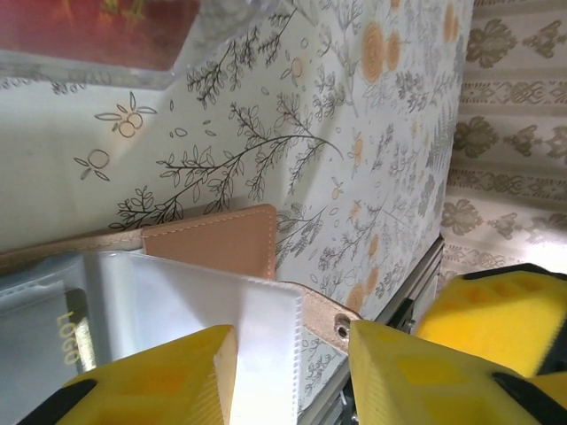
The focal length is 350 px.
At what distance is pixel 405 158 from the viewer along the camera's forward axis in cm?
35.1

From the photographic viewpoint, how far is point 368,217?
293 mm

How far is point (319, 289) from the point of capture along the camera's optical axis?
9.49 inches

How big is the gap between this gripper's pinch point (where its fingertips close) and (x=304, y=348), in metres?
0.159

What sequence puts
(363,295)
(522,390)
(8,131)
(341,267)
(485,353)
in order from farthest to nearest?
(363,295), (341,267), (485,353), (8,131), (522,390)

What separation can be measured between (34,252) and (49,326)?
20 mm

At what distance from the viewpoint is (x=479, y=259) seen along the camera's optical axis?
1.989ft

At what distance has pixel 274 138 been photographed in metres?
0.168

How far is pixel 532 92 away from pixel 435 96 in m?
0.210

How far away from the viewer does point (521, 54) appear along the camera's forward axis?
1.625 feet

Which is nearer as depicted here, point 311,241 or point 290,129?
point 290,129

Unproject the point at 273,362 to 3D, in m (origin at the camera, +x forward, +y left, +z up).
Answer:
(0.089, 0.003, -0.039)

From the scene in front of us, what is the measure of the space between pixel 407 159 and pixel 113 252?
31.4 centimetres

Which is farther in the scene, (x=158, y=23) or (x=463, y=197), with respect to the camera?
(x=463, y=197)

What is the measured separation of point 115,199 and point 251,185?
0.213 feet

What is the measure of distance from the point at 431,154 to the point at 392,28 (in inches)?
8.40

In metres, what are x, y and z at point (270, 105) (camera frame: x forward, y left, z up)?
(0.161, 0.007, 0.050)

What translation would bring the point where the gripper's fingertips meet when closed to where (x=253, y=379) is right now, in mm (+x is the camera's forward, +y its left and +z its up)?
(0, 11, -11)

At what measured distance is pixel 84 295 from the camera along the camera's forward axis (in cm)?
9.2

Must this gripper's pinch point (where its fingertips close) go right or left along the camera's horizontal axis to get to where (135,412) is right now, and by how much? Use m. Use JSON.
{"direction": "left", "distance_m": 0.028}

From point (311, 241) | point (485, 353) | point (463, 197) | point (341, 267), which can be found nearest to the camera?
point (485, 353)

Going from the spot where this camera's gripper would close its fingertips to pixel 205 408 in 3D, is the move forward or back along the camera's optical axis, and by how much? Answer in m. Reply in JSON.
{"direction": "back", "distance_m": 0.030}

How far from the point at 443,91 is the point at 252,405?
439 millimetres

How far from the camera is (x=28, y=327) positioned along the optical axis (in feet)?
0.268

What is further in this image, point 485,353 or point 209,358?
point 485,353

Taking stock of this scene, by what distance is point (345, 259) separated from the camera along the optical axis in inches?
10.68

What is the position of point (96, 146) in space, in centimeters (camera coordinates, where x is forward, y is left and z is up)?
(10.0, 5.6, 1.9)
